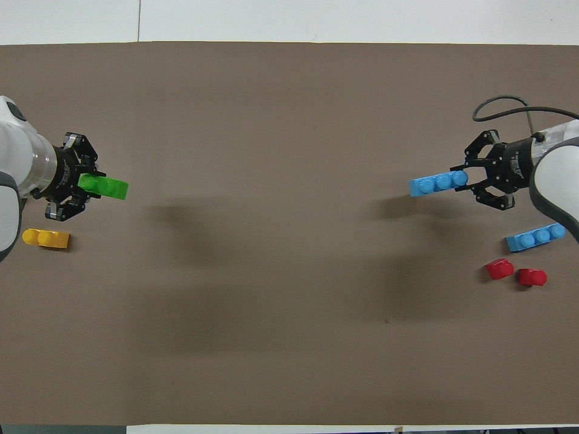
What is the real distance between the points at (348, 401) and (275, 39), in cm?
77.2
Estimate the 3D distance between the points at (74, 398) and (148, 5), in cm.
83.6
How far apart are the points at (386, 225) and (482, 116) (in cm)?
31.5
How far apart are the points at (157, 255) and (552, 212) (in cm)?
70.7
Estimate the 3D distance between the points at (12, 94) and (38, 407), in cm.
65.0
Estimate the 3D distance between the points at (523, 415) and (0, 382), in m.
1.033
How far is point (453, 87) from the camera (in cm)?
88.9
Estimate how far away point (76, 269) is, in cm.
84.2
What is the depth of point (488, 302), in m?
0.841
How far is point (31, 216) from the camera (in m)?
0.854
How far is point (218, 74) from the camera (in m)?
0.893
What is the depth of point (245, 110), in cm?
88.6
